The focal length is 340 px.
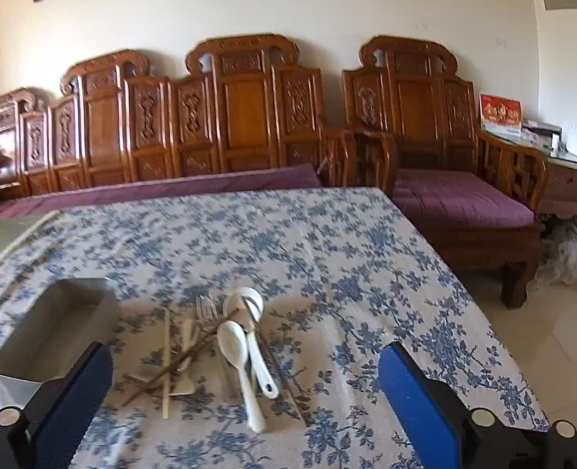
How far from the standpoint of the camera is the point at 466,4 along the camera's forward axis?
1321mm

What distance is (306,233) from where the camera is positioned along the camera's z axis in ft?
2.235

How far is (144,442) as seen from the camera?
0.873 ft

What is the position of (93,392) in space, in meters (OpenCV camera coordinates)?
(-0.062, 0.051, 0.087)

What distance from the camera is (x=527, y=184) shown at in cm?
113.1

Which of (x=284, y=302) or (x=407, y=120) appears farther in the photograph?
(x=407, y=120)

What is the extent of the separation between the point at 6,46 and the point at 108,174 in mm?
1152

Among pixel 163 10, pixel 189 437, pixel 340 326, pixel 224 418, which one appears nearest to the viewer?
pixel 189 437

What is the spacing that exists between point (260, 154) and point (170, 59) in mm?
664

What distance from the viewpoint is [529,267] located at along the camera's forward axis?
111.1cm

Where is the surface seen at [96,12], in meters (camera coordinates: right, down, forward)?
(-0.944, -1.189, 1.261)

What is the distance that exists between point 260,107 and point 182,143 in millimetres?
400

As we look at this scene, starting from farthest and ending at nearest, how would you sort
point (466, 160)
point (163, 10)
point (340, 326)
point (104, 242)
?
point (466, 160) > point (163, 10) > point (104, 242) > point (340, 326)

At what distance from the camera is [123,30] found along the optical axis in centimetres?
132.9

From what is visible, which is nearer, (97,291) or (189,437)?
(189,437)

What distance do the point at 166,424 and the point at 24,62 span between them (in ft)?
6.812

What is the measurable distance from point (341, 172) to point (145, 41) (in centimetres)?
117.5

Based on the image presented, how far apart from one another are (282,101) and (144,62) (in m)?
0.703

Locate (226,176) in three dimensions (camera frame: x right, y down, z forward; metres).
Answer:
(-0.268, -0.259, 1.460)

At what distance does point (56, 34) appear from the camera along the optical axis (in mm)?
1271

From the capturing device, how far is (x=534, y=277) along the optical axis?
4.075 feet

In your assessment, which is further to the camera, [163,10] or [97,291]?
[163,10]

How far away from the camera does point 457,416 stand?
7.1cm
